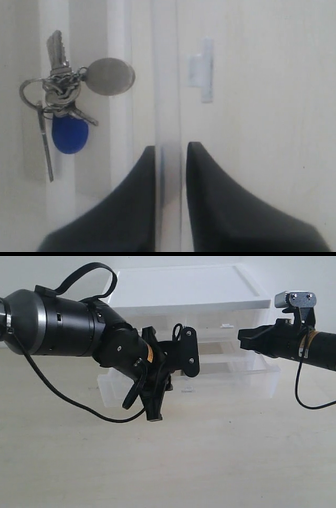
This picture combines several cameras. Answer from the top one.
Quick one: depth of point (256, 227)?
Depth: 6.0 cm.
the depth at point (311, 17)?
The camera is 18.2 cm from point (311, 17).
what's the gap in depth from point (231, 210) to point (260, 53)
13.1 cm, approximately.
Say the depth of point (317, 218).
Close to 19.2 cm.
How far back from the lens is point (124, 220)?
6.5 cm or so.
